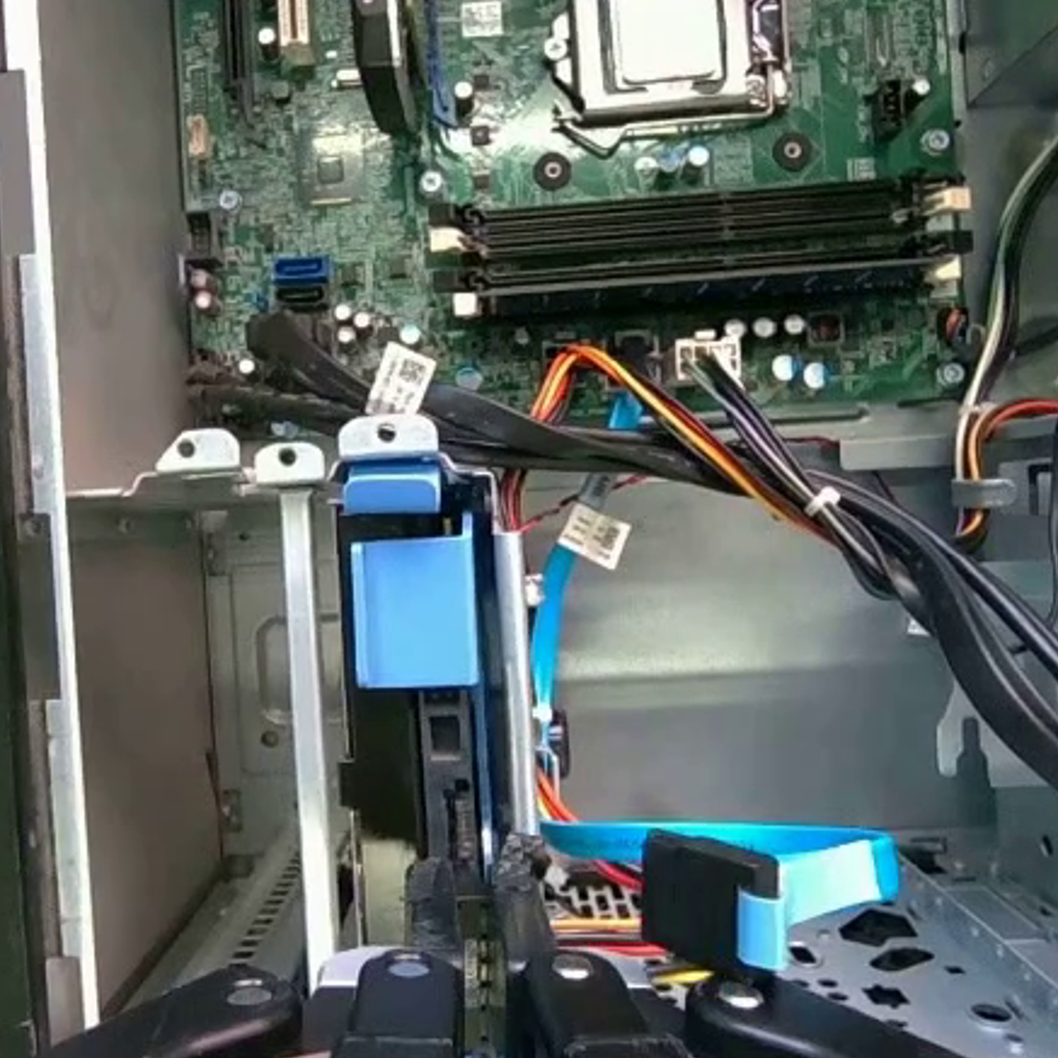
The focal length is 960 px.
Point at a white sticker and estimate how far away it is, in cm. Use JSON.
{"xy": [594, 533], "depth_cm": 26.7}
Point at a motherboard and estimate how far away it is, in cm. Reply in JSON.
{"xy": [475, 151], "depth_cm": 30.8}
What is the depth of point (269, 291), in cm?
31.3
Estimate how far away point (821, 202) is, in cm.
29.3
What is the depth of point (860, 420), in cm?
30.9
